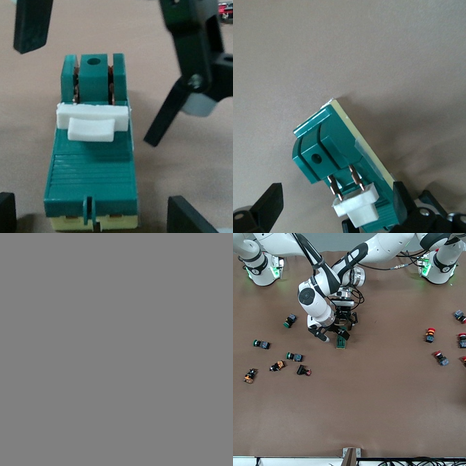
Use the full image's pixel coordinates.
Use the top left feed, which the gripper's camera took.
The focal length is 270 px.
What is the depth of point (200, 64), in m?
0.111
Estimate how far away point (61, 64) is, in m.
0.269
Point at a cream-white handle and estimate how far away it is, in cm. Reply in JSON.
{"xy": [92, 123], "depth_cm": 13.7}
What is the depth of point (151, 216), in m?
0.145
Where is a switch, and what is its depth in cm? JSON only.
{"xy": [92, 170], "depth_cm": 13.3}
